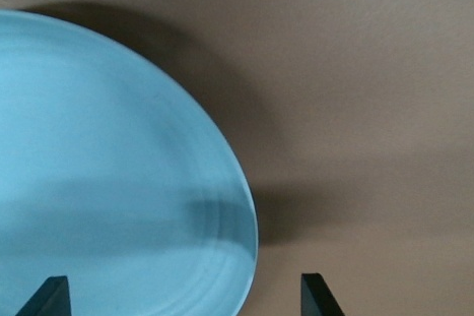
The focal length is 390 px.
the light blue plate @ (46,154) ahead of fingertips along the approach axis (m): 0.03
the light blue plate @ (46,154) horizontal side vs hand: left
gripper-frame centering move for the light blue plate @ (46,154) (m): left 0.07 / up 0.05
